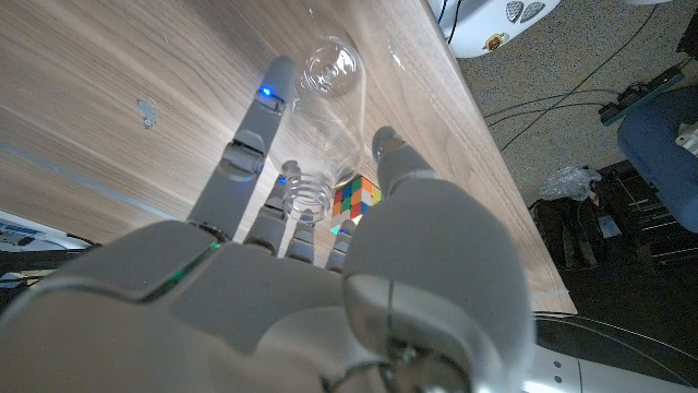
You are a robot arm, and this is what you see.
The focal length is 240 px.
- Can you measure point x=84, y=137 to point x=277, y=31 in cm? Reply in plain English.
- ~30 centimetres
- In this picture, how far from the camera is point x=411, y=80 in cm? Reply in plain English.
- The depth is 22 centimetres.
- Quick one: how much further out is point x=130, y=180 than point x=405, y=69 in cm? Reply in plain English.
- 16 centimetres more distance.
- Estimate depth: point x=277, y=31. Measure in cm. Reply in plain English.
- 19 centimetres or so.
